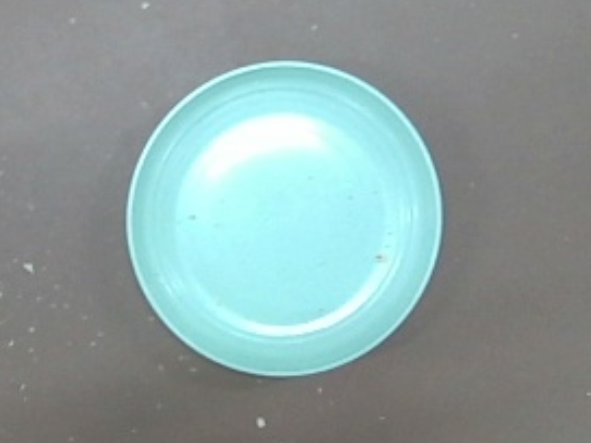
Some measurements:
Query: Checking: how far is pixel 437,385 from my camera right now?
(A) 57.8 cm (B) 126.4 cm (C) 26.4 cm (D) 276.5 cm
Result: (A) 57.8 cm
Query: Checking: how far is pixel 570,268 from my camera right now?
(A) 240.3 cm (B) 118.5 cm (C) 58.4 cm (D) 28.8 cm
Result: (C) 58.4 cm
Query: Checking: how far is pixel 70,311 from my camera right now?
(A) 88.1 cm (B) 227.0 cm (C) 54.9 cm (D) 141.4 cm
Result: (C) 54.9 cm
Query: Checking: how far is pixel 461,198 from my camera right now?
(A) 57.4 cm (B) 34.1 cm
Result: (A) 57.4 cm
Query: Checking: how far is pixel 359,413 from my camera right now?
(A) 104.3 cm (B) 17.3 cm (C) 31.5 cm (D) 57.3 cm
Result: (D) 57.3 cm
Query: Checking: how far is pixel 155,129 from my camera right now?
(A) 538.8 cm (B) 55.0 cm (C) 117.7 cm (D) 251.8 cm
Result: (B) 55.0 cm
